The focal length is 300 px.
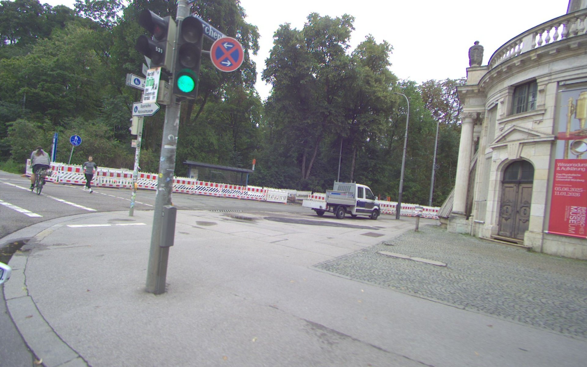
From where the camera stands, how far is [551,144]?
10.8 metres

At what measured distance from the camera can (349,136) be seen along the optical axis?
3842 centimetres

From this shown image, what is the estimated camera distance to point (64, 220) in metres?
7.79

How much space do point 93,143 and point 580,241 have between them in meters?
29.9

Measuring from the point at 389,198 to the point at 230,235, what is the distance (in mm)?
32695

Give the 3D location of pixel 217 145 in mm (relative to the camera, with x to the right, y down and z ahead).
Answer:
(-8183, -4653, 31794)

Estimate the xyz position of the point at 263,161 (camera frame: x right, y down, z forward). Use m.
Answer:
(-3.62, -3.35, 35.35)

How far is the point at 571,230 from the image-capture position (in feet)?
33.4

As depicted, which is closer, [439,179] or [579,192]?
[579,192]

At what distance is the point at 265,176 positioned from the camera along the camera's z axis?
114ft

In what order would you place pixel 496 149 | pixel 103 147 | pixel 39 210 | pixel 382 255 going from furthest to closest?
pixel 103 147
pixel 496 149
pixel 39 210
pixel 382 255

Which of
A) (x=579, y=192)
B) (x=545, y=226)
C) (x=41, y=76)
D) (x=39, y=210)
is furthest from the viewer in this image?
(x=41, y=76)

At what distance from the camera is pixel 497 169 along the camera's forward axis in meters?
12.8

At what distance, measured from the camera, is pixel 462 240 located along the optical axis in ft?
40.8

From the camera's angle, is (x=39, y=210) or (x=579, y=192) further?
(x=579, y=192)

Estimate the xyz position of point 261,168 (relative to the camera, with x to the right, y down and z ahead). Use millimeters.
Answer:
(-3876, -2594, 34718)

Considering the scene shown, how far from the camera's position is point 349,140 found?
39005 mm

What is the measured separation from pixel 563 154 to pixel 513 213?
2694 millimetres

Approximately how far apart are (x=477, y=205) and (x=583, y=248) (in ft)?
15.4

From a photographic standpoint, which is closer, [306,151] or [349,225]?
[349,225]

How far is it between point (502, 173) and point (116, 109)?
29269mm

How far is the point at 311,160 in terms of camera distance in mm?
38438

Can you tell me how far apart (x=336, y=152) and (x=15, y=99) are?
40.9m
